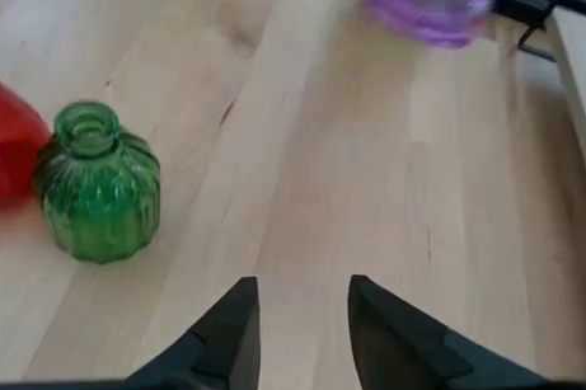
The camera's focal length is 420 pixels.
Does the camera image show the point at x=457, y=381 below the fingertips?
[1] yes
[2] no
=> [1]
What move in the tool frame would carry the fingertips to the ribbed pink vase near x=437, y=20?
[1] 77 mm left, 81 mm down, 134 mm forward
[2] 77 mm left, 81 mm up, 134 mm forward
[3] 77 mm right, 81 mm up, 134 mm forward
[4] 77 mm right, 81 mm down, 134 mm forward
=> [3]
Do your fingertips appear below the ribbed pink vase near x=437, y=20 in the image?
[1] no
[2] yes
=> [2]
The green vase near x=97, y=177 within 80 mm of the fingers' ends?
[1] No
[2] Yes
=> [1]
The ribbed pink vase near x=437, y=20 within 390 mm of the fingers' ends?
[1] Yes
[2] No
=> [1]
